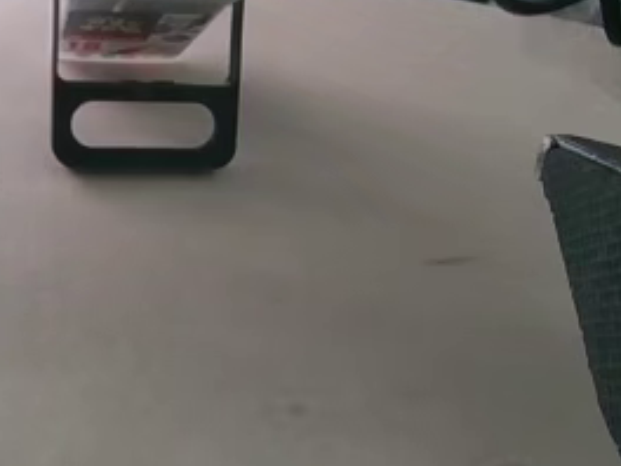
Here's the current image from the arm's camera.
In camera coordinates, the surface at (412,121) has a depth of 0.47 m.
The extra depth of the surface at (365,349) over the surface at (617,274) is 0.23 m.
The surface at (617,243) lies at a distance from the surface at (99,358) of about 0.22 m.
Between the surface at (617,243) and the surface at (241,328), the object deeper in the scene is the surface at (241,328).
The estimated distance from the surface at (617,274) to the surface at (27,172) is 0.31 m.
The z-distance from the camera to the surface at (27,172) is 0.37 m.
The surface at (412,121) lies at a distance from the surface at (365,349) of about 0.18 m.
